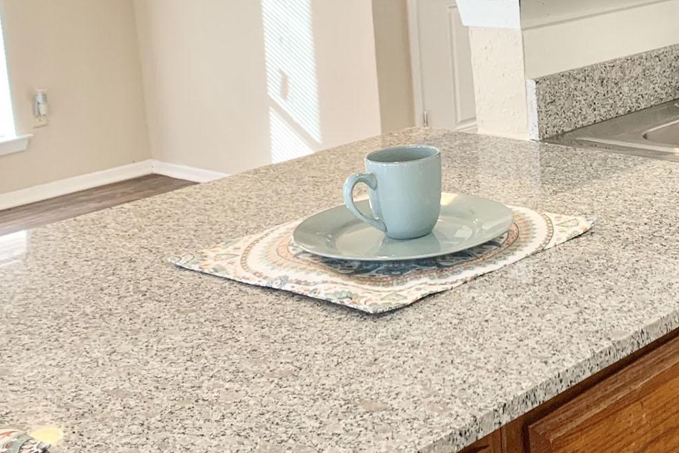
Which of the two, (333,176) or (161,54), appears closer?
(333,176)

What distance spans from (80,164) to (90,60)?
46 cm

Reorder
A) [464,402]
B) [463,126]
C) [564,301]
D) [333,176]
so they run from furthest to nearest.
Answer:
[463,126]
[333,176]
[564,301]
[464,402]

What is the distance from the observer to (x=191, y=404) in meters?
1.07

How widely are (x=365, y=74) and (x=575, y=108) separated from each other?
264cm

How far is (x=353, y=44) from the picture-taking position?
4.60 m

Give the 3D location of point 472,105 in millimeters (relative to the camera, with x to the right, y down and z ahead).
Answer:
(535, -486, 4881)

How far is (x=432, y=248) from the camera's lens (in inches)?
52.8

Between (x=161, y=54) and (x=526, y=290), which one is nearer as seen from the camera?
(x=526, y=290)

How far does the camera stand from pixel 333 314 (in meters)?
1.25

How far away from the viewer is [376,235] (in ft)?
4.63

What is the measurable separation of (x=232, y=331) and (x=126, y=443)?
0.24 metres

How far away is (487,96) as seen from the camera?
1989 millimetres

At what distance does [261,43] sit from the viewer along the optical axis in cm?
507

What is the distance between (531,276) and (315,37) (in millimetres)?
3565

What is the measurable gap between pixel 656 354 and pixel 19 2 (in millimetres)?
4534

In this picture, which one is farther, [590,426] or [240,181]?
[240,181]

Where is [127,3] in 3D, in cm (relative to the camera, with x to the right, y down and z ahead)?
(-96, -102, 568)

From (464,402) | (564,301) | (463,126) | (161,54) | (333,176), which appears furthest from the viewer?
(161,54)

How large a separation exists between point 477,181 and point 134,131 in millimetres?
4269

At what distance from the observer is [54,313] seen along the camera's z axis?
133 cm

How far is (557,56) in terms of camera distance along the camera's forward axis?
1948 mm

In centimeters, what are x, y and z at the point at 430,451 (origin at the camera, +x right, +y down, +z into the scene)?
(7, 18, 97)
